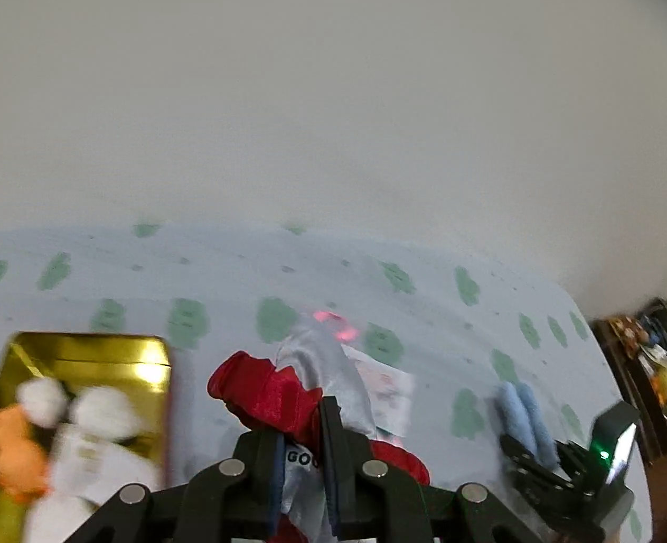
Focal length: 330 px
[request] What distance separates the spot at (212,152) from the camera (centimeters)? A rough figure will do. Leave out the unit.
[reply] 35
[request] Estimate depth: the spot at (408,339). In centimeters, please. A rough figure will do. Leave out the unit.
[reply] 35
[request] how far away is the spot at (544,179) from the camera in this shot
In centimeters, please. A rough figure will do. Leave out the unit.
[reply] 41
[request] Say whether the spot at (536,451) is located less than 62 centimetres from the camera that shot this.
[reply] yes
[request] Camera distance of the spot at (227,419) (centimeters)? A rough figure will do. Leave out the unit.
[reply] 24
